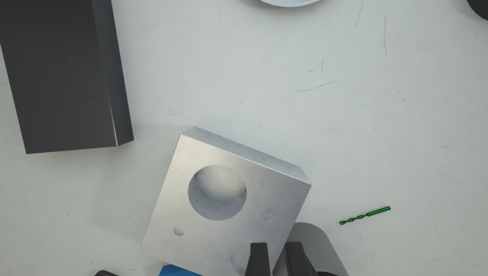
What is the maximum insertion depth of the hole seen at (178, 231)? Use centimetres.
0.3
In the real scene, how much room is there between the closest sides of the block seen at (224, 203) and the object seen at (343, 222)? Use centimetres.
6.8
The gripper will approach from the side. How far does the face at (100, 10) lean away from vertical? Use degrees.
0
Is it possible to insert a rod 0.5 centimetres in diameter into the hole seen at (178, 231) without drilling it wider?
Yes.
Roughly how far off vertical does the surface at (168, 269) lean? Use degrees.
0
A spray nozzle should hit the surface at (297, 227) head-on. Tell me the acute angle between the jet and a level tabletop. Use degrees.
0
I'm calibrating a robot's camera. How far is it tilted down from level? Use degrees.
81
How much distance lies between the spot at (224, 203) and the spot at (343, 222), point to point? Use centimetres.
13.8
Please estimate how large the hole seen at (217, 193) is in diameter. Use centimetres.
5.3
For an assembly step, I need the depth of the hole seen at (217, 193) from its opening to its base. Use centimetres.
3.9
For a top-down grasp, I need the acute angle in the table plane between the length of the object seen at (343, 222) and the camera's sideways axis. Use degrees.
20
